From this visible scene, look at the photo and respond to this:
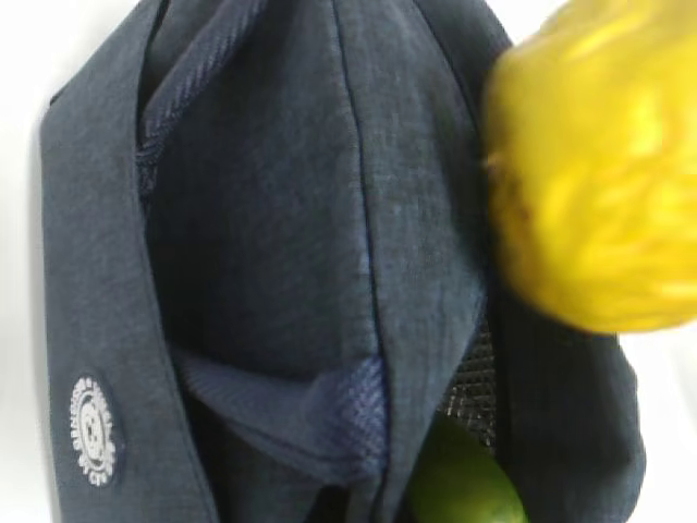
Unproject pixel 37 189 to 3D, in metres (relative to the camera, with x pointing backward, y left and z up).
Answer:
(-0.292, 0.168, 0.030)

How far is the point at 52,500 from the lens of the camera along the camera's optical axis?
0.829 feet

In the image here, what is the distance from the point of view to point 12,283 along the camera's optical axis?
0.895 ft

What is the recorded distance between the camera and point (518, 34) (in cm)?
53.2

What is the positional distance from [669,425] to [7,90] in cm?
54.1

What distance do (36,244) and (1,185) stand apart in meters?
0.036

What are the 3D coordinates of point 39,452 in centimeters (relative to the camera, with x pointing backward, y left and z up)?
(-25.7, 14.7, -9.9)

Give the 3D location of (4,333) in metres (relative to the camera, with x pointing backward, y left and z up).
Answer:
(-0.265, 0.168, -0.044)

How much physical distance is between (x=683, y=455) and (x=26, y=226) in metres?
0.513

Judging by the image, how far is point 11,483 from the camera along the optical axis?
0.248 m

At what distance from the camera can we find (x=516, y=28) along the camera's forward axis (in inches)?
20.97

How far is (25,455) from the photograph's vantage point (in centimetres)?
25.4

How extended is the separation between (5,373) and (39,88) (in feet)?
0.521

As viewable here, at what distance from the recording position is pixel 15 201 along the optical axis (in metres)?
0.285

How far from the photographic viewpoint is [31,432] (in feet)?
0.845

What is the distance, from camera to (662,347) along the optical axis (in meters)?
0.487

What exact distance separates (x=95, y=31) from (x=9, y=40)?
48mm

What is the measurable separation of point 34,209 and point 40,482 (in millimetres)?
136
